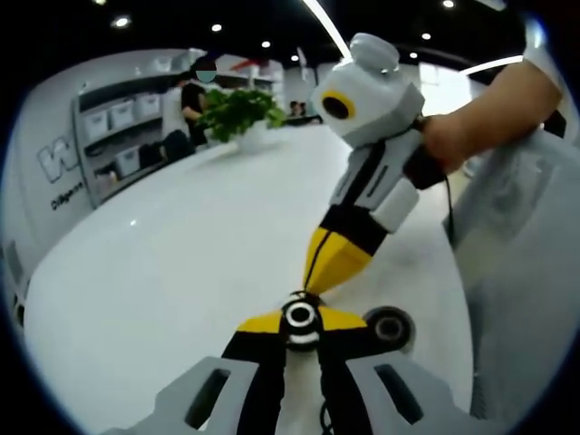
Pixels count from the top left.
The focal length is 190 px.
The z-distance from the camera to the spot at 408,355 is 9.5 centimetres.
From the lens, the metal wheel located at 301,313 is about 12.3 centimetres away.
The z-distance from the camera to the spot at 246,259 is 20.4 centimetres.
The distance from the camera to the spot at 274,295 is 16.0 centimetres.
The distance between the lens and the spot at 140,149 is 150.9 centimetres.
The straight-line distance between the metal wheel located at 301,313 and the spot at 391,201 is 9.5 centimetres.
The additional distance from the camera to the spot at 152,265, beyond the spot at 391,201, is 9.1 centimetres.
